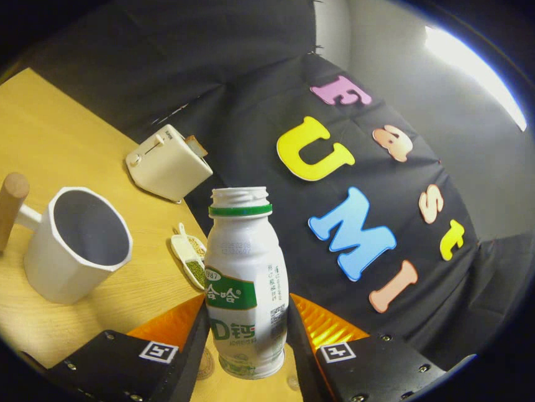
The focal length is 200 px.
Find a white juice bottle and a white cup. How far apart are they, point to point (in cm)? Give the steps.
White juice bottle: pixel (245, 264), depth ~ 10.2 cm
White cup: pixel (87, 233), depth ~ 14.5 cm
Offset across the image ~ 15.1 cm
Depth offset = 14.5 - 10.2 = 4.3 cm
Distance = sqrt(offset across the image**2 + depth offset**2) = sqrt(15.1**2 + 4.3**2) = 15.7 cm
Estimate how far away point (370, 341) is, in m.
0.06
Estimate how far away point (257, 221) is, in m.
0.11
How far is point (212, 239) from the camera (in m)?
0.11
